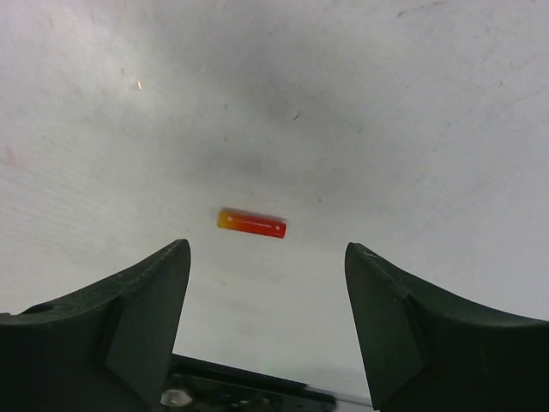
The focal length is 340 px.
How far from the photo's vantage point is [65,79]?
0.506 ft

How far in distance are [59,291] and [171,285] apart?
0.154 meters

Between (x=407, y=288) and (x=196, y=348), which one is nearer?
(x=407, y=288)

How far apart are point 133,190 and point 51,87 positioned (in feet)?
0.209

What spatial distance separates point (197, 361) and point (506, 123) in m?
0.296

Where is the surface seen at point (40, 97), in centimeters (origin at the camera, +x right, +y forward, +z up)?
(-10.9, 15.7, 5.1)

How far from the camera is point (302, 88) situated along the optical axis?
0.173 meters

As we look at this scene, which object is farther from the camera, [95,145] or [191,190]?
[191,190]

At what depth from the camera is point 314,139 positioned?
0.625ft

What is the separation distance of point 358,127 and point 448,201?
0.308 ft

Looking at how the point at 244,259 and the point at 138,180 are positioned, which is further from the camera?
the point at 244,259

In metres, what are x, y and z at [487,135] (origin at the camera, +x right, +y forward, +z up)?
(0.132, 0.206, 0.043)

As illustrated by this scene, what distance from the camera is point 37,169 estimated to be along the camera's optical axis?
0.177 m

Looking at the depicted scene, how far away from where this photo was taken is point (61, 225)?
198mm

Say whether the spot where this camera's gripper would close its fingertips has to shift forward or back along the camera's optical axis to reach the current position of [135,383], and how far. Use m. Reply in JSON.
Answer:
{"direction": "back", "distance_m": 0.059}

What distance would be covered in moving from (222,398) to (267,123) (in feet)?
0.861

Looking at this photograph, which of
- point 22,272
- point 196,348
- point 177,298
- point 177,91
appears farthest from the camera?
point 196,348

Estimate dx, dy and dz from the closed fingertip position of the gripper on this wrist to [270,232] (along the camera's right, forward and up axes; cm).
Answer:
(0.2, 7.0, 0.1)

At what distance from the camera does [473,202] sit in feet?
0.776

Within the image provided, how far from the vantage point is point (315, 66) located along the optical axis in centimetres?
16.8

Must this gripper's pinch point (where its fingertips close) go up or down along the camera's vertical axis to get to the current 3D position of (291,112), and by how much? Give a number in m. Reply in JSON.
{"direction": "up", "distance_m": 0.068}

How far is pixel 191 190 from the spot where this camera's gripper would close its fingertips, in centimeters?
7.1

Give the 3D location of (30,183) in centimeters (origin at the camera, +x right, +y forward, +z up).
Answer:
(-13.1, 18.0, 1.2)

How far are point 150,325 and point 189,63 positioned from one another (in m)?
0.118

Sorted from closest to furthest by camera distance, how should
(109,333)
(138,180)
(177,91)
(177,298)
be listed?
(109,333) < (177,298) < (177,91) < (138,180)

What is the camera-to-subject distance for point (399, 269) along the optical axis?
4.11 inches

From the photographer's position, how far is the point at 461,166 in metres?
0.217
